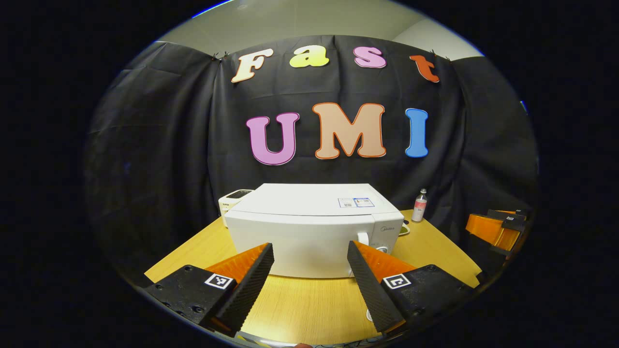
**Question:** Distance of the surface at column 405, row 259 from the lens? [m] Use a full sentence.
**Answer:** The camera sees the surface at column 405, row 259 at a depth of 0.384 metres.

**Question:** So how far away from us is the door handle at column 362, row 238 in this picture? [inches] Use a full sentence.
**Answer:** The camera is separated from the door handle at column 362, row 238 by 10.6 inches.

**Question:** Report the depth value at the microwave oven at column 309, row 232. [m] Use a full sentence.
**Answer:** The z-distance from the camera to the microwave oven at column 309, row 232 is 0.283 metres.

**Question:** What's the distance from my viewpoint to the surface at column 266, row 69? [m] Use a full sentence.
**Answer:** Measured from the camera, the surface at column 266, row 69 is 0.678 metres away.

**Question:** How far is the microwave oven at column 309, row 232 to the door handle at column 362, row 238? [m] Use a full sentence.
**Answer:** The distance separating the microwave oven at column 309, row 232 and the door handle at column 362, row 238 is roughly 0.106 metres.

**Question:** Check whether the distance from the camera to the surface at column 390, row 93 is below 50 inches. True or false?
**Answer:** true

